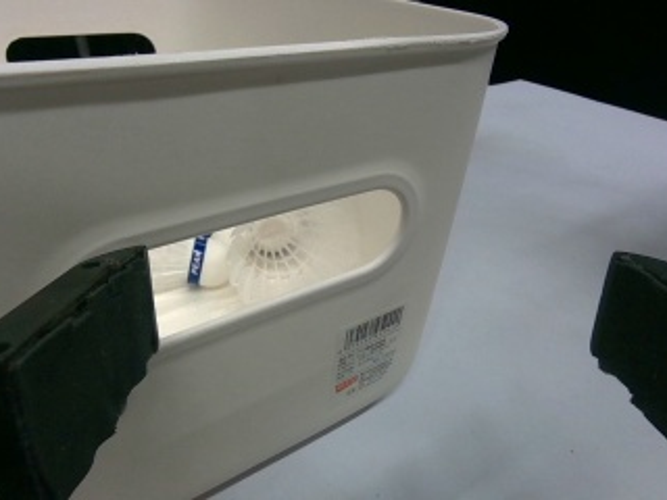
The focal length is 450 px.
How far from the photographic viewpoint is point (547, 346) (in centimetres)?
23.0

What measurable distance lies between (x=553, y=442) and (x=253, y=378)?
13.3 cm

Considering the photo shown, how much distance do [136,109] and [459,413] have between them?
6.86 inches

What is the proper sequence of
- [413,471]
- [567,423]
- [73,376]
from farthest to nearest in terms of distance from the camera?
[567,423] → [413,471] → [73,376]

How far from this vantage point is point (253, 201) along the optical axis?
0.10m

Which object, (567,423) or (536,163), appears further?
(536,163)

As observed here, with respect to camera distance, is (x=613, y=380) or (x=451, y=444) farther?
(x=613, y=380)

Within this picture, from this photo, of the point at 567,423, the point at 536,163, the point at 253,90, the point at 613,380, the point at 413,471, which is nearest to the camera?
the point at 253,90

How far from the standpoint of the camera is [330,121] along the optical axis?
0.10m

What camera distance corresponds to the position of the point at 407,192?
124 millimetres

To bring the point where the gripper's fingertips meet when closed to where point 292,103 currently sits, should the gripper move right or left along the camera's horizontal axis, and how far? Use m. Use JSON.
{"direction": "left", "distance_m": 0.018}

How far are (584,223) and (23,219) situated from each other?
14.10 inches

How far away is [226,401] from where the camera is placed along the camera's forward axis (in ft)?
0.42

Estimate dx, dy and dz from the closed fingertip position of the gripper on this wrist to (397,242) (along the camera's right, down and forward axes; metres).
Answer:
(0.009, -0.009, 0.021)

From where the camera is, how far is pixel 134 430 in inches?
4.46

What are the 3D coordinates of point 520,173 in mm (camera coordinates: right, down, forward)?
(169, -69, 410)

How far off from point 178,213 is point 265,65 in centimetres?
3.3

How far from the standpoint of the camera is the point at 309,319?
13.0 centimetres

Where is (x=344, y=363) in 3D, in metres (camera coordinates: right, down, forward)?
(0.004, 0.038, 0.153)

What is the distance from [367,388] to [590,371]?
0.12 meters

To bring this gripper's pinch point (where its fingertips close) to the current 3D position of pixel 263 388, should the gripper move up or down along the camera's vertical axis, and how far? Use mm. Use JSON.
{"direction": "down", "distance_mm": 35}

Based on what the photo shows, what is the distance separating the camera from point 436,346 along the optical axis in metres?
0.23

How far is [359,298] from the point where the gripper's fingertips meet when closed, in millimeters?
27

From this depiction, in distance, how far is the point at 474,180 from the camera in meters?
0.39

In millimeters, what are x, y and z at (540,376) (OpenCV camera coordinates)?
(98, 60, 213)

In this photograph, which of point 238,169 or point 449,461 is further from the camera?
point 449,461
